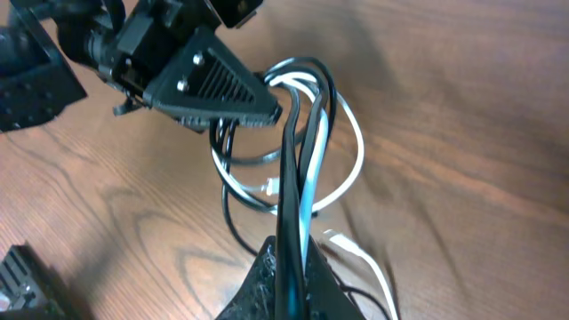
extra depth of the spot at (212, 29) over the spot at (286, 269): 14.2 centimeters
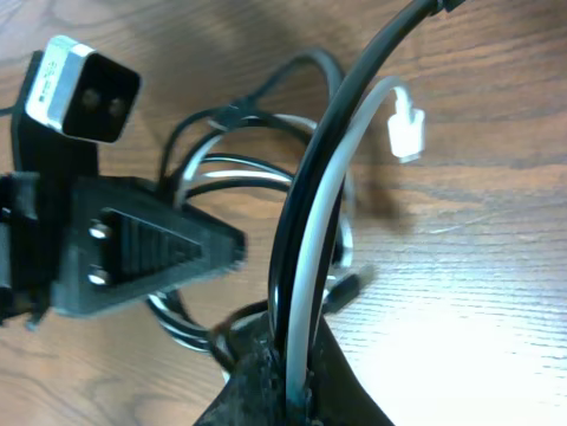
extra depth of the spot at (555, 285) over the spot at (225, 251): 2.8 centimeters
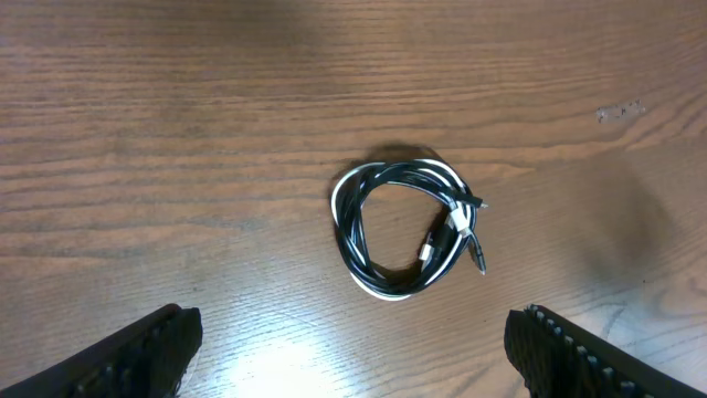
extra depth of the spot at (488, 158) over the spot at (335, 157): 5.2 centimeters
